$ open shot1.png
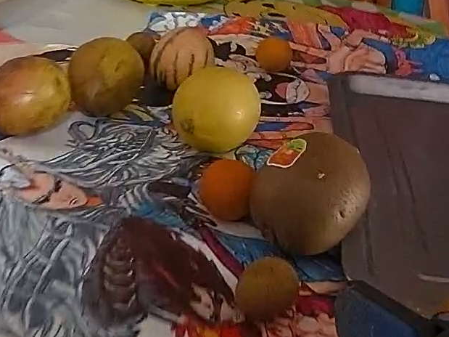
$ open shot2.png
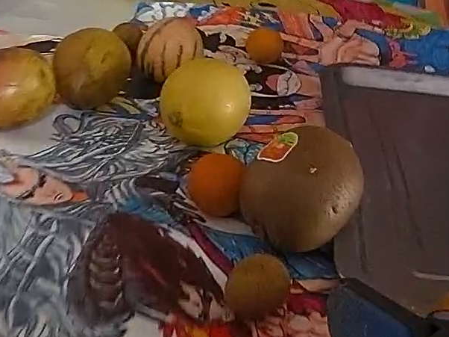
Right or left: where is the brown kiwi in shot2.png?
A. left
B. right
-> B. right
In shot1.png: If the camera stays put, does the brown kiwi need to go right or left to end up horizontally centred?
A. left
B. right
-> A. left
